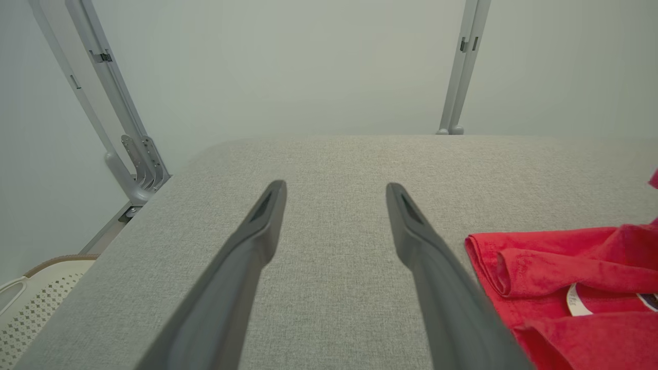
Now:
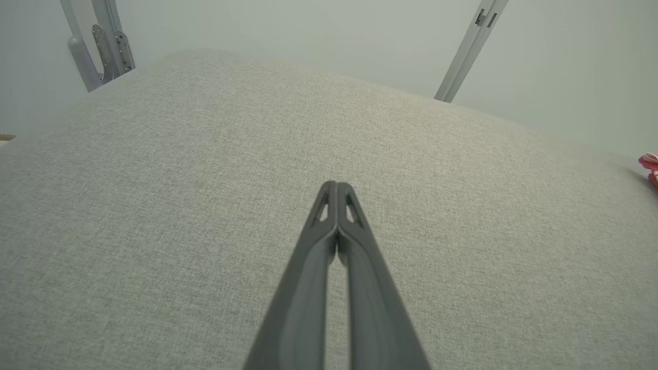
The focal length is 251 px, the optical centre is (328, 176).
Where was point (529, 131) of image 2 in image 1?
[544, 146]
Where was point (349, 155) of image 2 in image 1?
[378, 227]
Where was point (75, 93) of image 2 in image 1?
[116, 199]
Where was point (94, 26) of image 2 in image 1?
[123, 136]
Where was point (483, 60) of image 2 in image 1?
[478, 79]
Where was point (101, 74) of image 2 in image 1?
[134, 174]
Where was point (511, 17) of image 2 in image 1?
[492, 36]
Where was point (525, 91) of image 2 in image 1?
[528, 95]
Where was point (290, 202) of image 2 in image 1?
[337, 293]
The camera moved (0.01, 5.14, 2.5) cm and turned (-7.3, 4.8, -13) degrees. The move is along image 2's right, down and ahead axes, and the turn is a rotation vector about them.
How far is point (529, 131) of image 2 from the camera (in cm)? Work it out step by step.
Same point in image 1: (544, 146)
Lens distortion: too large to triangulate
Estimated depth: about 41.8 cm
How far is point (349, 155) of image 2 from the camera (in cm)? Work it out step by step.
Same point in image 1: (378, 227)
Lens distortion: small
With the camera's turn undone = (378, 227) rotated by (7.3, -4.8, 13) degrees = (347, 201)
Disparity in y = 201 - 155 = 46 px
Pixels from centre = 201 - 176 = 25 px
Depth = (focal length * move down - pixels from centre * move ahead) / disparity = (251 * 5.14 - 25 * 2.5) / 46 = (1290.14 - 62.5) / 46 = 1227.64 / 46 = 26.7 cm
